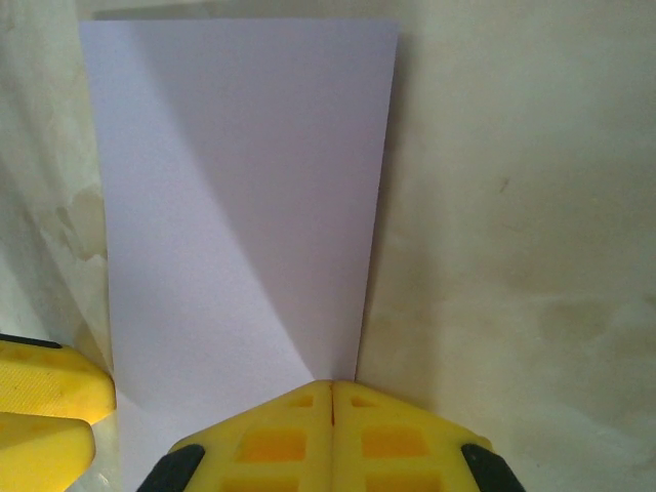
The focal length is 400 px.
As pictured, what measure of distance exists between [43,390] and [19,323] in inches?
3.24

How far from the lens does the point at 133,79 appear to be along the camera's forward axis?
0.108 meters

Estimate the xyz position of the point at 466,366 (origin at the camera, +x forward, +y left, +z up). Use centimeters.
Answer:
(7.4, -2.5, -2.1)

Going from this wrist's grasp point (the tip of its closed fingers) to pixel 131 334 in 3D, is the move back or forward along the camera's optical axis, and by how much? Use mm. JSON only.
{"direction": "forward", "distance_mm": 51}

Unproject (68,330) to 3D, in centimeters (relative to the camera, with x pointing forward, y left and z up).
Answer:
(17.9, 11.7, -3.6)

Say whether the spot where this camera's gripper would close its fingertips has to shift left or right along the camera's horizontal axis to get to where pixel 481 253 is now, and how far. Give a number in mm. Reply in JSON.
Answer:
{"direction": "right", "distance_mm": 25}

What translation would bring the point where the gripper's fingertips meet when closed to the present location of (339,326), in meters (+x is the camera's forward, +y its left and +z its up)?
(-0.005, -0.002, 0.019)

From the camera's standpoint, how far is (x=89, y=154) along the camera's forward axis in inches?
5.24

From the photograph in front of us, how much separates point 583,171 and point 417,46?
1.27 inches

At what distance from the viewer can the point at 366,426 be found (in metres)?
0.070

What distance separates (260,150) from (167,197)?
0.128 feet

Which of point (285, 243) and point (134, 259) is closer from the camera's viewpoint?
point (285, 243)

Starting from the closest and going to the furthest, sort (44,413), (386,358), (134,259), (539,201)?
1. (539,201)
2. (386,358)
3. (134,259)
4. (44,413)

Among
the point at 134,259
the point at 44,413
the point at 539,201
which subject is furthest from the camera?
the point at 44,413

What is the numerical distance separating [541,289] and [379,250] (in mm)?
29

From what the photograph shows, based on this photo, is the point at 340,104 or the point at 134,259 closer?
the point at 340,104

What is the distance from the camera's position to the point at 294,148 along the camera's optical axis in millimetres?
84

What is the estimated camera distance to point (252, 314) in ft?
0.339

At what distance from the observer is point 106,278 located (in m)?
0.146

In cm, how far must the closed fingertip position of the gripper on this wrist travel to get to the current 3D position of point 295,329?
1.9

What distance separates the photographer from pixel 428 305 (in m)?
0.075

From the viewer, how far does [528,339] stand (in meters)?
0.066

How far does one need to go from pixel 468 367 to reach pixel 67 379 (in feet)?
0.520

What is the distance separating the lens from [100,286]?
15.1 cm

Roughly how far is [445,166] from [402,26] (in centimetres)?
2.4

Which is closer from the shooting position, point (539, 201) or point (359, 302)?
point (539, 201)

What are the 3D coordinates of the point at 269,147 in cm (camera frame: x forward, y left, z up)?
(8.7, 1.3, 2.2)
